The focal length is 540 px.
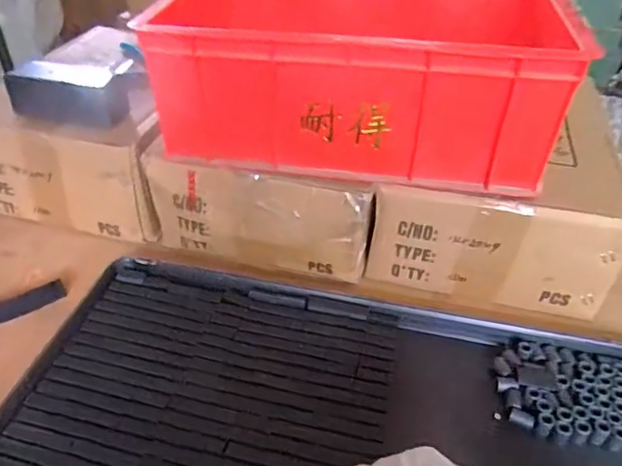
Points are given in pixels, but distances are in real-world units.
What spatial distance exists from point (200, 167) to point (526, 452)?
1.362 ft

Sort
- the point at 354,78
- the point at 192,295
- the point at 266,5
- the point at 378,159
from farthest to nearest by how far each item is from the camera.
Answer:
the point at 266,5, the point at 192,295, the point at 378,159, the point at 354,78

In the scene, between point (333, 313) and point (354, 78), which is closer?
point (354, 78)

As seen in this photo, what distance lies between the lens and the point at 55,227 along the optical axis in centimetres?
66.9

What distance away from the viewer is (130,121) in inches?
25.24

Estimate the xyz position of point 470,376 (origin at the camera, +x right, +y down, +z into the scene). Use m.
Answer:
(0.154, 0.139, 0.518)

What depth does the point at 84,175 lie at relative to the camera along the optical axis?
63.0cm

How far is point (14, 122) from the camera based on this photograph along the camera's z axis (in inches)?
25.39

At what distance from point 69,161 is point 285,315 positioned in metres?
0.314

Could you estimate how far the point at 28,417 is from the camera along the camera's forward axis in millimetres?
449

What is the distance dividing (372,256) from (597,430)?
10.51 inches

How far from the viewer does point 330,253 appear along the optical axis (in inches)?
23.31

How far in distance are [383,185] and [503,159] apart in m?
0.115

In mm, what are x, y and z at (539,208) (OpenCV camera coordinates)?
(218, -24, 518)

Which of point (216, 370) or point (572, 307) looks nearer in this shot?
point (216, 370)

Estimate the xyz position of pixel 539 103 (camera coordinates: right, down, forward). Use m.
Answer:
(0.196, -0.111, 0.467)

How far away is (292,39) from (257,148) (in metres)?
0.116

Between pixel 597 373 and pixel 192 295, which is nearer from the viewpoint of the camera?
pixel 597 373

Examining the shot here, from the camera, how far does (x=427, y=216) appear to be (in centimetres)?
55.3

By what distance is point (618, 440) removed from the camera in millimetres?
460

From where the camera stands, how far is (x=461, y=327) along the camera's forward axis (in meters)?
0.572

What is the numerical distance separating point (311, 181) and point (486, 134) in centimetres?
17.6

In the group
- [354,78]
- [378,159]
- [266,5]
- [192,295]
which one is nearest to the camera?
[354,78]
